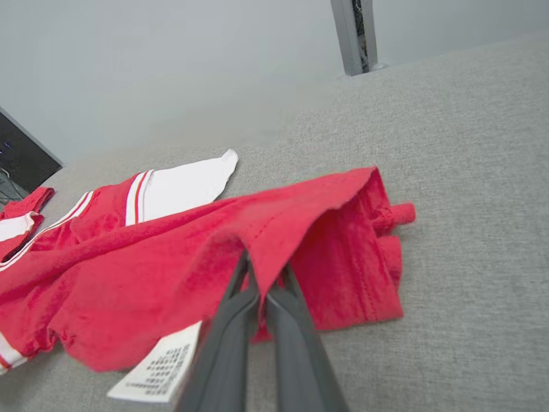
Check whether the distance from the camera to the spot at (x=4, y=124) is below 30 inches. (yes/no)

no

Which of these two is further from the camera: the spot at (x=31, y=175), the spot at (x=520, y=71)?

the spot at (x=31, y=175)

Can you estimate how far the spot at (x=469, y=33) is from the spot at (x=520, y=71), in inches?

approximately 15 inches

